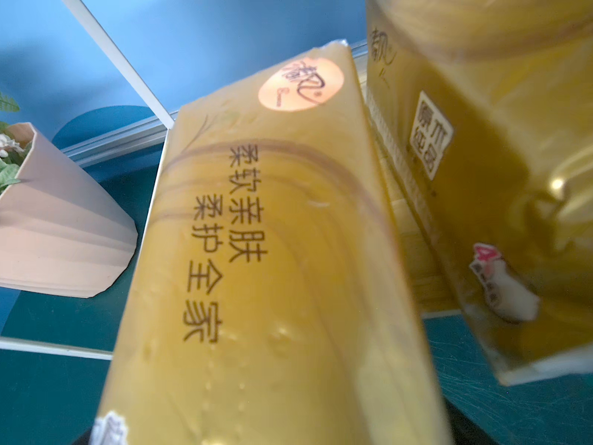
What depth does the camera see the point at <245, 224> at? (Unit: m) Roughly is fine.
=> 0.06
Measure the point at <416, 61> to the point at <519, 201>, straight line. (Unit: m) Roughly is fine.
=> 0.06
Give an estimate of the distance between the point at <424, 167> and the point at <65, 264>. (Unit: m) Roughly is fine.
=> 0.41
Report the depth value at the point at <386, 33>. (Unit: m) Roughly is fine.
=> 0.12
